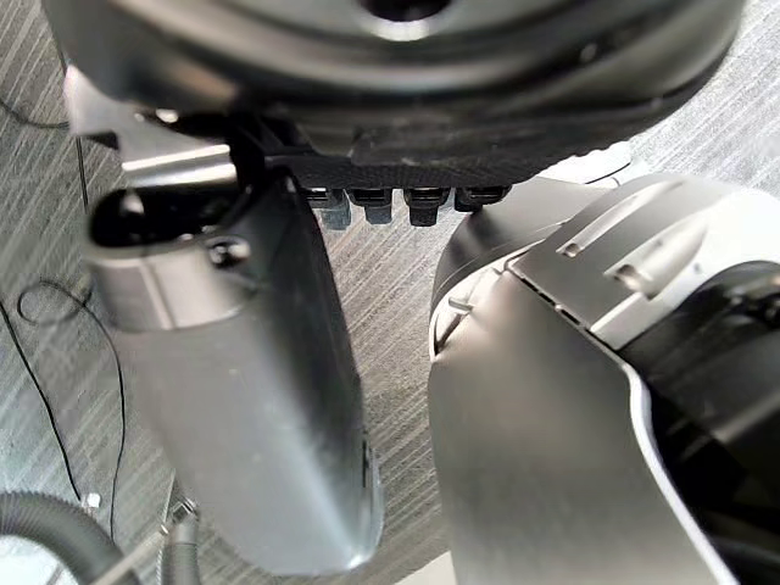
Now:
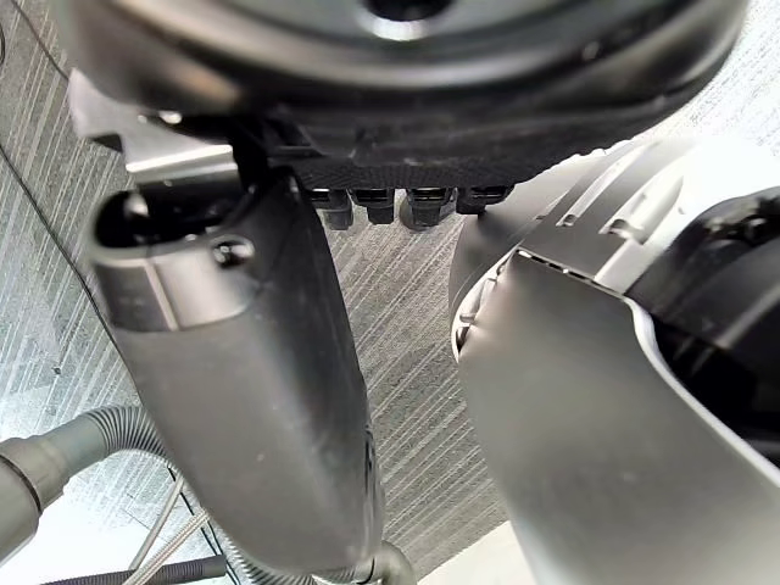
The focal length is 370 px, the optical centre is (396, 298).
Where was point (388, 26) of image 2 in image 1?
moved
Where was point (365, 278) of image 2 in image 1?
hidden
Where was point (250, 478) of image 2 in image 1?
moved
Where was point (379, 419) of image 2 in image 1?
hidden
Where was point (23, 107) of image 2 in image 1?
out of view
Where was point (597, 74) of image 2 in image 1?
on the gripper
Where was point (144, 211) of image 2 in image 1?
on the gripper
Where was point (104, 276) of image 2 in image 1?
on the gripper
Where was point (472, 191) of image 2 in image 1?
on the gripper
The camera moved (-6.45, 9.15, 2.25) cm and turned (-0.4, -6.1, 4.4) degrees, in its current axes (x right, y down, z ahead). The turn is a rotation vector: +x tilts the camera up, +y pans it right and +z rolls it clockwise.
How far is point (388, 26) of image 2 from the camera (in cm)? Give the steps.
Same point in image 1: it moved, so can't triangulate
Depth ≈ 4.0 cm
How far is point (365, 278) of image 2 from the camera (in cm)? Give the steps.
Same point in image 1: hidden, so can't triangulate
Depth ≈ 68.5 cm
